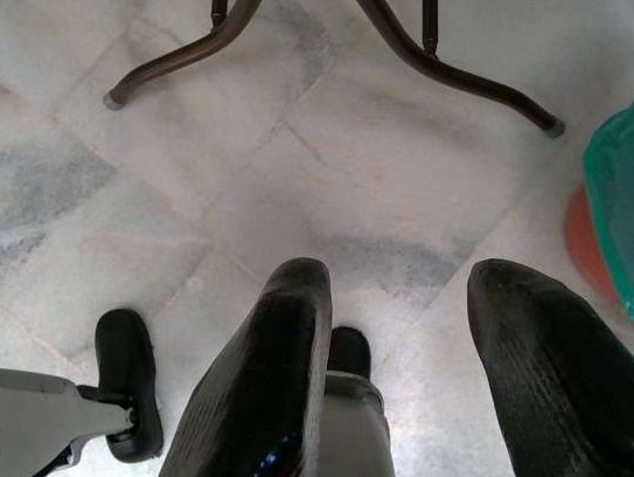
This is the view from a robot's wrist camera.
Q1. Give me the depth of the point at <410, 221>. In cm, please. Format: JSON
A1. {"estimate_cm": 63.7}

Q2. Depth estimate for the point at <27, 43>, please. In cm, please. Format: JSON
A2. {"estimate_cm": 70.5}

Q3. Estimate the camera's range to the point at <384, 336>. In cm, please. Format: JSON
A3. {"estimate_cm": 61.9}

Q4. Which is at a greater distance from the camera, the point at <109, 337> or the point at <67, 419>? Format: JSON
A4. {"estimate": "point at <109, 337>"}

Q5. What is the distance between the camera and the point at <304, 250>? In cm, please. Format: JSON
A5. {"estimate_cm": 63.8}

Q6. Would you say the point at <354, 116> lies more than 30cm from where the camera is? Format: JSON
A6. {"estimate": true}

